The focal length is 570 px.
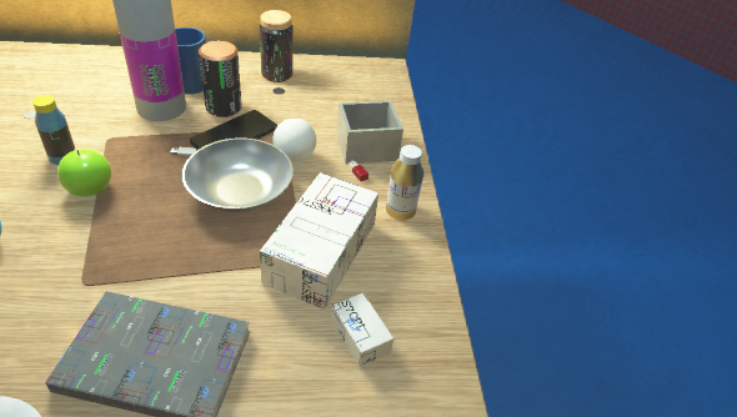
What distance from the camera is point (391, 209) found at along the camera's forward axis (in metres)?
0.867

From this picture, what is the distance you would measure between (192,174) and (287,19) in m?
0.376

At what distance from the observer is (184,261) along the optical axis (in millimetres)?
773

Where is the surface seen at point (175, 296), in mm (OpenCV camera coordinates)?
(-252, 114, 733)

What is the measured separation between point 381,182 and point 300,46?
0.483 metres

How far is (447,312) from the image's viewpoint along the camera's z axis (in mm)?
756

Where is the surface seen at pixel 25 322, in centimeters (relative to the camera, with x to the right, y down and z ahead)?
(-41.9, 13.9, 68.4)

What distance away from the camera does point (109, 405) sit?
0.620m

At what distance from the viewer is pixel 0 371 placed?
63.7 centimetres

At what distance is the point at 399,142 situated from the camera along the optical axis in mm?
951

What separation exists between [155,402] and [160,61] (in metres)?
0.564

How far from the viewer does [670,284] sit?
1852 millimetres

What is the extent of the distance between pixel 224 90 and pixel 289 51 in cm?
17.4

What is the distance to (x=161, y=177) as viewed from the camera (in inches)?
35.00

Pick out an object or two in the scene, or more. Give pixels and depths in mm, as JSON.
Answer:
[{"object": "ball", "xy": [295, 139], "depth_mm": 896}, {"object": "book", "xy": [153, 360], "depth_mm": 643}, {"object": "bottle", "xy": [405, 184], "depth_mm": 823}]
